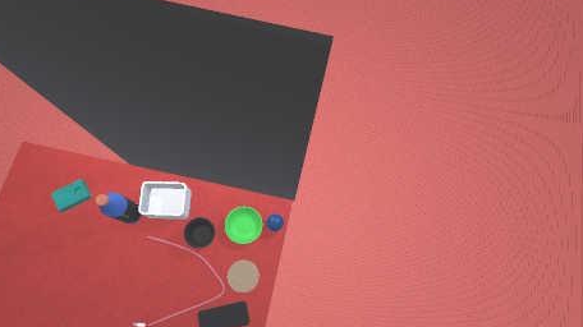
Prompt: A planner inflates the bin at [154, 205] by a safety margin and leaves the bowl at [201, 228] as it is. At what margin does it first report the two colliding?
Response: 28 millimeters.

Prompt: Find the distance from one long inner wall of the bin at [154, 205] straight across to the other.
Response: 93 millimeters.

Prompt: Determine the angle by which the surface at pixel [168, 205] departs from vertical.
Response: 90°.

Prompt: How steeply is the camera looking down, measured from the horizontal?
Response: 72°.

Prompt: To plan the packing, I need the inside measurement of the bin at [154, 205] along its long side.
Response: 124 millimeters.

